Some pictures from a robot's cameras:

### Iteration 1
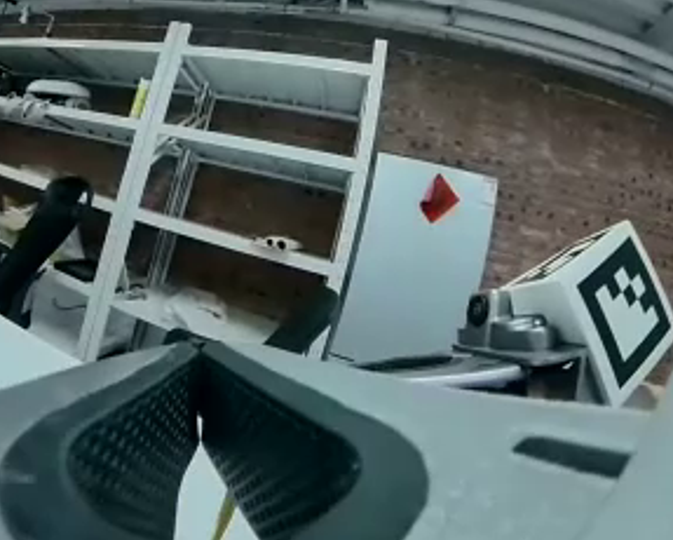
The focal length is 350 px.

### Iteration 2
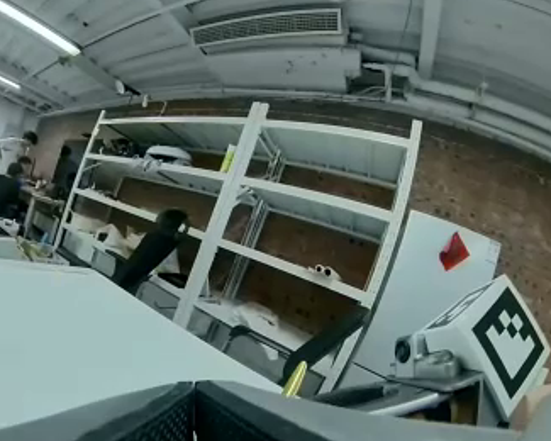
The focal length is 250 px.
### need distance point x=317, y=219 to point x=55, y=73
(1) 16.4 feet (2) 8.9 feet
(1)

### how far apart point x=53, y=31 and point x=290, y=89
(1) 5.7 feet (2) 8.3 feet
(2)

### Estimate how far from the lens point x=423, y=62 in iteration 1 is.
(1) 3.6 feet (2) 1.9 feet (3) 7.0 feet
(3)

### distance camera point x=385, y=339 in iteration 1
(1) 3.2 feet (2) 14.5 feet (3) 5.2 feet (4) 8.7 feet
(3)

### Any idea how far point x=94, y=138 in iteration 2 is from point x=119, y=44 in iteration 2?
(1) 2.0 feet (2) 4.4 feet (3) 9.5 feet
(2)

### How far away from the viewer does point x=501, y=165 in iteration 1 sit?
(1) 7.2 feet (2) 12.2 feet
(1)

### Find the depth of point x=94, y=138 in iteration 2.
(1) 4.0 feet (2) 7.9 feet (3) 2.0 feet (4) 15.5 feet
(2)

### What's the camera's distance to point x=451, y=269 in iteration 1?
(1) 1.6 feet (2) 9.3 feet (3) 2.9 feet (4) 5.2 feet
(4)

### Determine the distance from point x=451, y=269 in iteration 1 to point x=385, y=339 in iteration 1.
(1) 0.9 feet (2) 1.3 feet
(2)

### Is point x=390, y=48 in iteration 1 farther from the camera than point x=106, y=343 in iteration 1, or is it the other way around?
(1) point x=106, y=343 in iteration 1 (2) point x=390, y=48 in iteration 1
(2)

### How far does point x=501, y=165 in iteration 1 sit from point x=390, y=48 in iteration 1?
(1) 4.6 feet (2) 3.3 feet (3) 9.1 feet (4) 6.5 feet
(2)

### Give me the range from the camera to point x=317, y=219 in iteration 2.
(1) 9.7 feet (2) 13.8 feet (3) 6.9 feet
(3)

